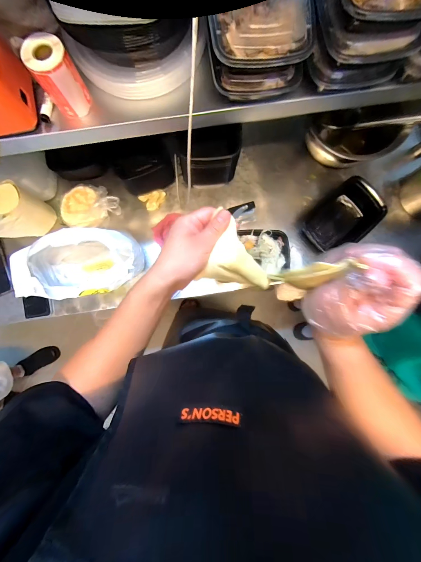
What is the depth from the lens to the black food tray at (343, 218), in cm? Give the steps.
Edges: (311, 245), (375, 190)
Physical size across the line of sight ≈ 23.3 cm
Size in pixels = sqrt((375 - 311)^2 + (245 - 190)^2) = 84 px
Focal length ≈ 250 px
Distance from the camera = focal length * physical size / size in pixels = 250 * 23.3 / 84 = 69.3 cm
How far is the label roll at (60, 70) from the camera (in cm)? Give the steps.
Edges: (30, 35), (87, 115)
Physical size across the line of sight ≈ 15.5 cm
Size in pixels = sqrt((87 - 30)^2 + (115 - 35)^2) = 98 px
Distance from the camera = focal length * physical size / size in pixels = 250 * 15.5 / 98 = 39.5 cm
